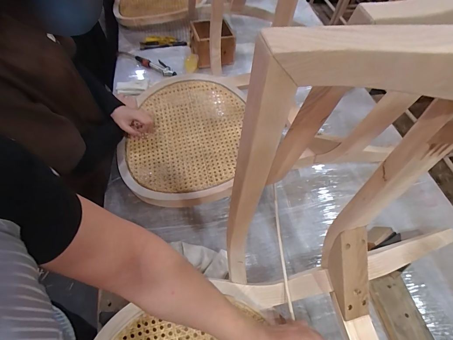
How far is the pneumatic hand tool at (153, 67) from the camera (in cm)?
100.7
